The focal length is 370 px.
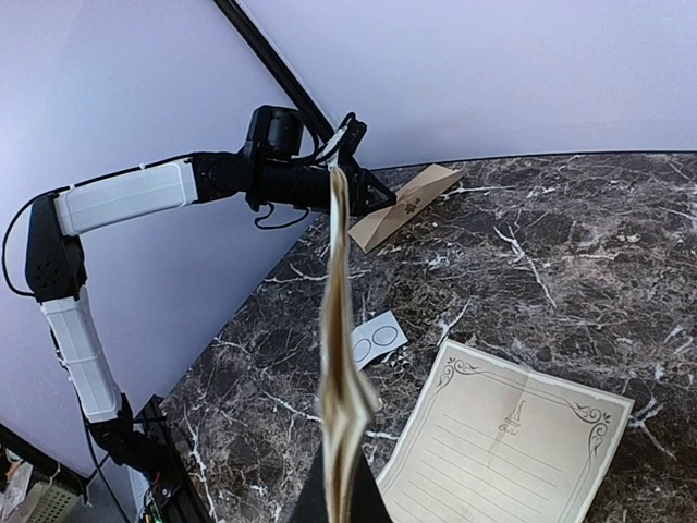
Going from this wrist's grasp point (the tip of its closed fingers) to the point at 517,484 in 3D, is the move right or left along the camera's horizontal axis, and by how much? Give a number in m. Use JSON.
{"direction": "right", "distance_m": 0.138}

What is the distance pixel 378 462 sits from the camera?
33.6 centimetres

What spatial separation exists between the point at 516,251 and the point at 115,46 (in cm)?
81.2

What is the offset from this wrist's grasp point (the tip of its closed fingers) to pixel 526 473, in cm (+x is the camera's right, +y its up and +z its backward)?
(14.4, -11.0, -13.7)

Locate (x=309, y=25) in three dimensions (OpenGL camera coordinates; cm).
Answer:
(-5.7, 47.7, -64.8)

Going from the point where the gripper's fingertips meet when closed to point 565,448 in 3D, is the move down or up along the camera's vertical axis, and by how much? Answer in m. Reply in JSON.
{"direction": "down", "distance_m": 0.084}

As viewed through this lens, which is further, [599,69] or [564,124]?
[564,124]

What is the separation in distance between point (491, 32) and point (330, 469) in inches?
22.79

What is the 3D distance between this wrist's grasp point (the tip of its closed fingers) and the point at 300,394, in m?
0.399

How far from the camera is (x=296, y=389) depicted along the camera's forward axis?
48.2cm

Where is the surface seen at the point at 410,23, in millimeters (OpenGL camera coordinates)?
(117, 391, -518)

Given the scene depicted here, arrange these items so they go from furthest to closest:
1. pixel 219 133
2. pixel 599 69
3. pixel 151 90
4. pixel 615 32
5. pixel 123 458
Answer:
pixel 219 133 > pixel 151 90 > pixel 123 458 > pixel 599 69 > pixel 615 32

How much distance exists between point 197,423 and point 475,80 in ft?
2.379

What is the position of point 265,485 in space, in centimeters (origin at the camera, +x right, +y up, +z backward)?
(-8.8, -26.7, -38.8)

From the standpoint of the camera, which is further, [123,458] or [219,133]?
[219,133]

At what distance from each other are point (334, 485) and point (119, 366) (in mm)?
757

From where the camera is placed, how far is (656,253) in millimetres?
292

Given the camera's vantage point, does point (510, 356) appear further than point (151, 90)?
No

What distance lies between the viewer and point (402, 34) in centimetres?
54.6

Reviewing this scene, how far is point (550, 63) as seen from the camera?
1.383 feet

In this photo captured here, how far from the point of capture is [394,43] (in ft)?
1.872

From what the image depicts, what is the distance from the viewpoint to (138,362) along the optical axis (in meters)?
0.681

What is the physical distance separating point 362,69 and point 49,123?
2.042 ft

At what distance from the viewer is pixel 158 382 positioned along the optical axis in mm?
708

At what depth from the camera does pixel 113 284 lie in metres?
0.643

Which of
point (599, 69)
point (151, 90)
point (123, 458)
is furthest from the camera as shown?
point (151, 90)

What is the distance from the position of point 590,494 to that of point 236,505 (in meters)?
0.387
